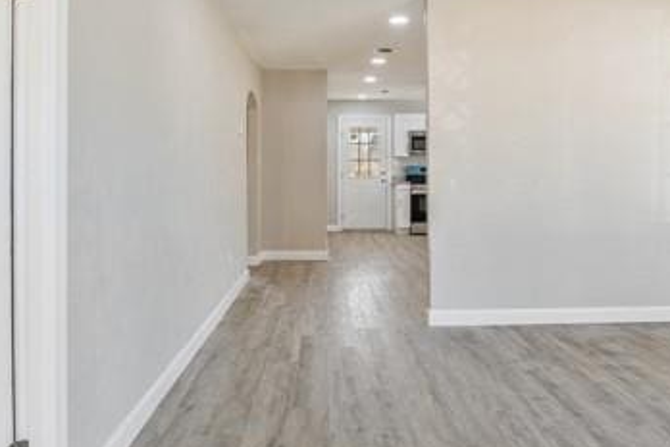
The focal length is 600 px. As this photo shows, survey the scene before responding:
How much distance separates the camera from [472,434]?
9.13 feet

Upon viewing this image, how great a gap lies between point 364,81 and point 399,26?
3.37 m

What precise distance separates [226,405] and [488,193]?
258 centimetres

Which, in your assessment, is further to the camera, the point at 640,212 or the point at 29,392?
the point at 640,212

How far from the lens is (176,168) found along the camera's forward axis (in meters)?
3.39

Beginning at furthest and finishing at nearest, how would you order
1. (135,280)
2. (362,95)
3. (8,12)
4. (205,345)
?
1. (362,95)
2. (205,345)
3. (135,280)
4. (8,12)

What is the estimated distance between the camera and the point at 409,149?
1107 centimetres

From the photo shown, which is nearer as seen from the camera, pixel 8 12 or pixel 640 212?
pixel 8 12

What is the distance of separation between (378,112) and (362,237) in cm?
256

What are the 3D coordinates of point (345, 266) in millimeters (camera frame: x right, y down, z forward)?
(122, 518, 7390)

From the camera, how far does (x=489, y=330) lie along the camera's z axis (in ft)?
14.9

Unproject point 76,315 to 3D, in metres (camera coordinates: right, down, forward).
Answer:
(-0.88, 0.31, 2.03)

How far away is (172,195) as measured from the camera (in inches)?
130

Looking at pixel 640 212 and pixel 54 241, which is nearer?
pixel 54 241

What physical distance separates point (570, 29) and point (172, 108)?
313cm

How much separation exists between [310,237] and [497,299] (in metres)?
3.65

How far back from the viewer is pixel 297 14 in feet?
16.4

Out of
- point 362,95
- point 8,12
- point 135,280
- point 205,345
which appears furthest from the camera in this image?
point 362,95

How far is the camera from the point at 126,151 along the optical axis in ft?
8.22

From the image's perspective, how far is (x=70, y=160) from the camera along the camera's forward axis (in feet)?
6.34

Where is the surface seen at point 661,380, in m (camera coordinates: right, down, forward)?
(1.83, 0.87, 3.48)

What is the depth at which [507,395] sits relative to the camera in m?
3.25

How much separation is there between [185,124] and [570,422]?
2.64 meters
